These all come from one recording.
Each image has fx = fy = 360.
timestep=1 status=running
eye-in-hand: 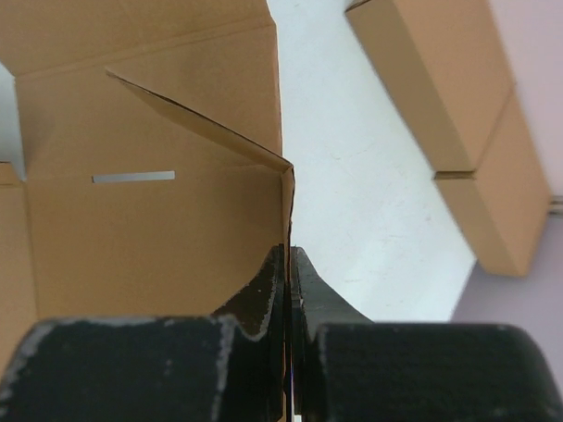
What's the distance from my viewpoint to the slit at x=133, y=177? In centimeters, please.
20.5 cm
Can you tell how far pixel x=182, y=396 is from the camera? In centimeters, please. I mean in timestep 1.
3.0 cm
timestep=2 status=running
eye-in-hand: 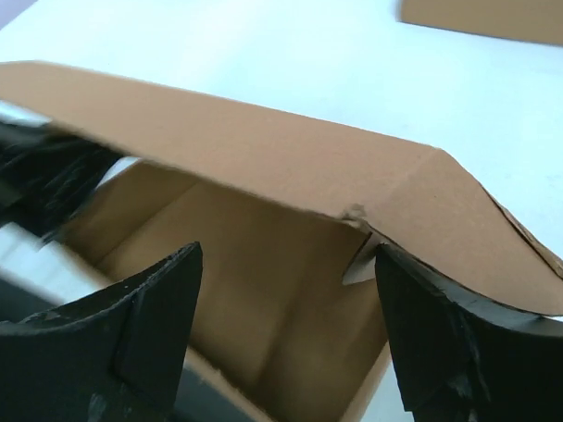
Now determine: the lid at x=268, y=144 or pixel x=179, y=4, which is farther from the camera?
Pixel x=179, y=4
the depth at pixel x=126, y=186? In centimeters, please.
33.9 cm
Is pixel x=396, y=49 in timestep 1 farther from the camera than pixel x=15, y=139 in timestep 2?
Yes
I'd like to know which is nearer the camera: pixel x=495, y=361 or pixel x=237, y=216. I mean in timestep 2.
Pixel x=495, y=361
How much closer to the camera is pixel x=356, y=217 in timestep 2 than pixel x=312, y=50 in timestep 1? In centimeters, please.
25.3 cm
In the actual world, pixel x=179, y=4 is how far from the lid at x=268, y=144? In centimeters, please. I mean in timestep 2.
58.2 cm
